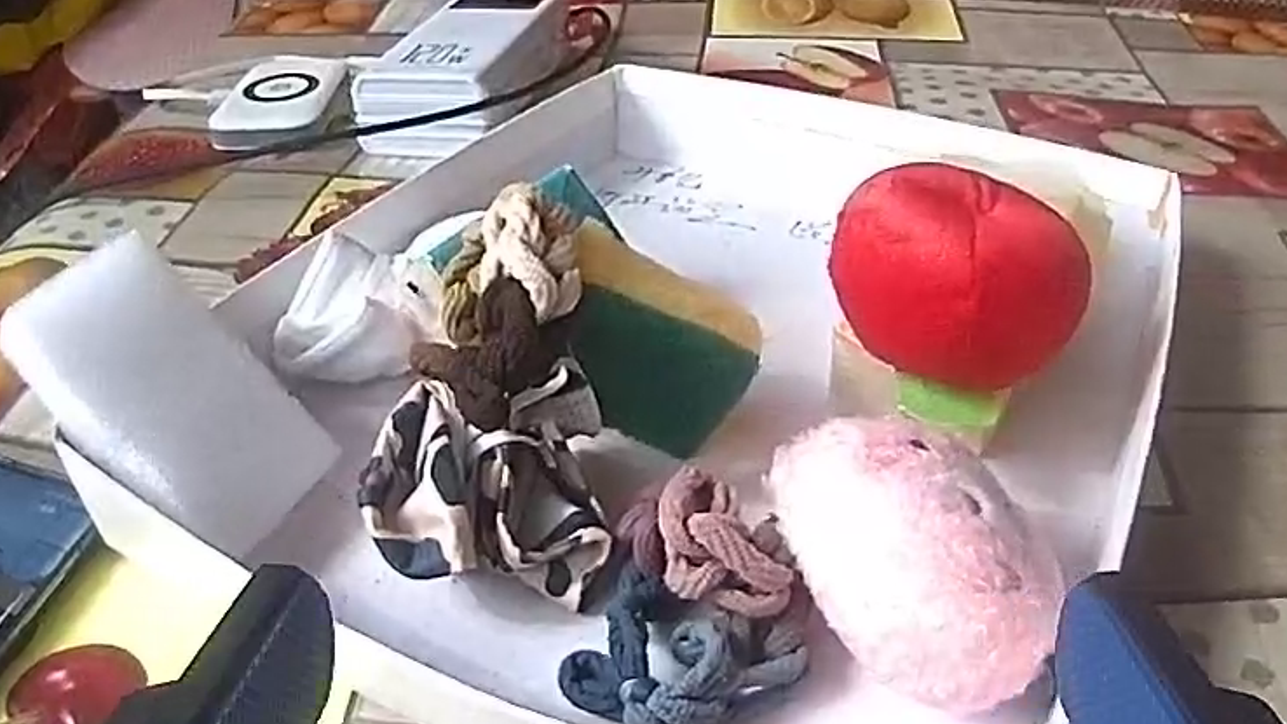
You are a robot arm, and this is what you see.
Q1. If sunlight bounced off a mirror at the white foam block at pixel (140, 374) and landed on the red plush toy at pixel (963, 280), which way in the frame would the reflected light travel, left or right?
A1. right

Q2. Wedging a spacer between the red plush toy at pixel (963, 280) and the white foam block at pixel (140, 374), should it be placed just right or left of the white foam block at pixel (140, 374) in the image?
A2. right

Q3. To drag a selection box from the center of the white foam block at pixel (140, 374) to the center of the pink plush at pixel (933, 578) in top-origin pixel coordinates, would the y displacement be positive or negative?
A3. positive

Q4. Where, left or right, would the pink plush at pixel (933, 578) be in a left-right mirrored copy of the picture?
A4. left

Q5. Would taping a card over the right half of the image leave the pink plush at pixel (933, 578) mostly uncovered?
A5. no

